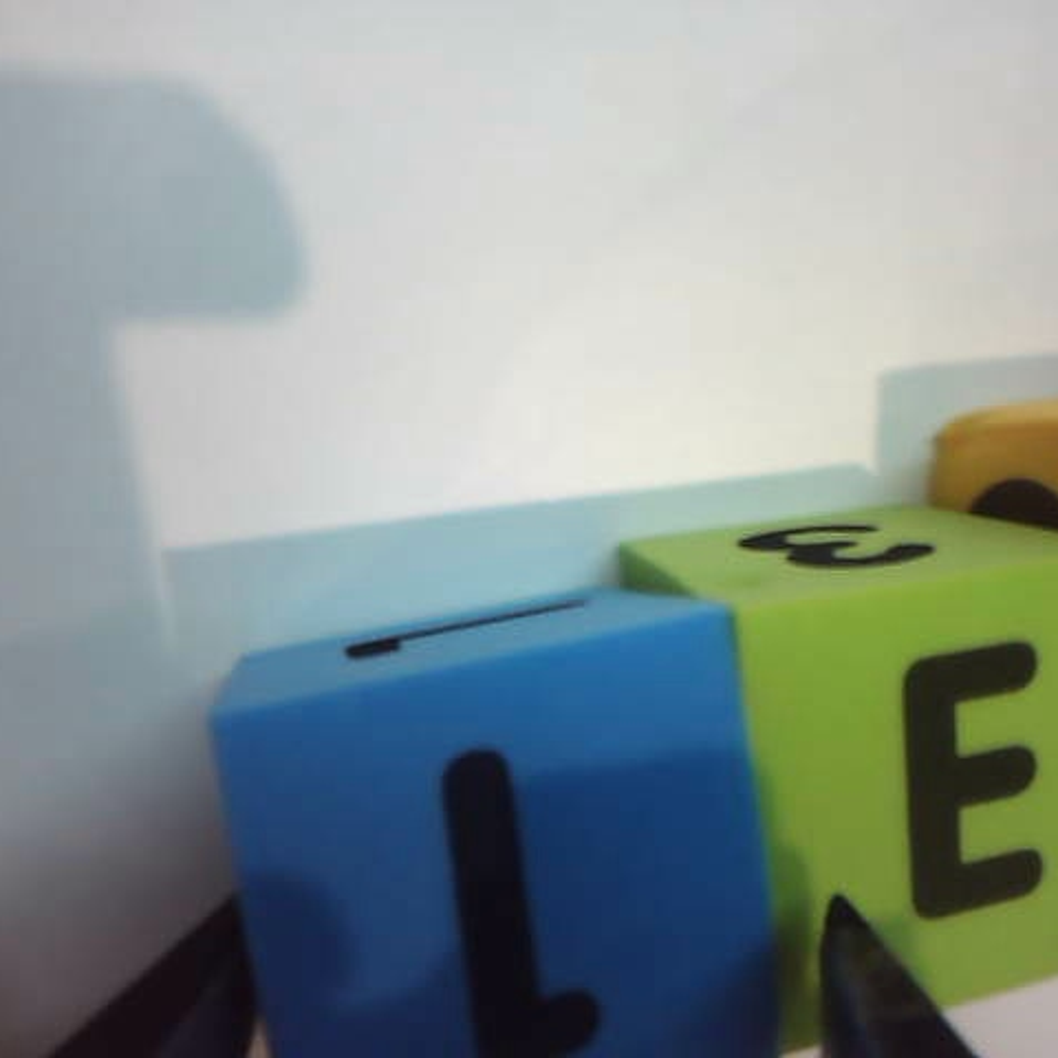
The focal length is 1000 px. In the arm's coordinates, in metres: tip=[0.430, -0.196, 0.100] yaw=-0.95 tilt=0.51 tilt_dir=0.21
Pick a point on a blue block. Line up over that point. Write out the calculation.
Blue block: pixel (494, 827)
Going straight down, the gripper lands at: (537, 921)
Gap right in the picture ~ -0.004 m
Gap up in the picture ~ 0.009 m
Picture right, in the arm's axes = (cos(yaw), sin(yaw)) = (cos(-0.95), sin(-0.95)) = (0.582, -0.813)
Picture up, in the arm's axes = (-sin(yaw), cos(yaw)) = (0.813, 0.582)
Move = gap right * picture right + gap up * picture up = -0.004 * (0.582, -0.813) + 0.009 * (0.813, 0.582) = (0.005, 0.008) m
Goal = tip + move = (0.430, -0.196) + (0.005, 0.008) = (0.435, -0.188) m
Distance to move = sqrt(0.005**2 + 0.008**2) = 0.009 m
Lined up already (within 0.02 m)? 0.009 < 0.02, so yes
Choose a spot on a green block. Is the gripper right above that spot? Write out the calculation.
Green block: pixel (955, 651)
Going straight down, the gripper lands at: (537, 921)
Gap right in the picture ~ 0.046 m
Gap up in the picture ~ 0.026 m
Picture right, in the arm's axes = (cos(yaw), sin(yaw)) = (cos(-0.95), sin(-0.95)) = (0.582, -0.813)
Picture up, in the arm's axes = (-sin(yaw), cos(yaw)) = (0.813, 0.582)
Move = gap right * picture right + gap up * picture up = 0.046 * (0.582, -0.813) + 0.026 * (0.813, 0.582) = (0.048, -0.022) m
Goal = tip + move = (0.430, -0.196) + (0.048, -0.022) = (0.478, -0.218) m
Distance to move = sqrt(0.048**2 + (-0.022)**2) = 0.053 m
Lined up (within 0.02 m)? 0.053 >= 0.02, so no
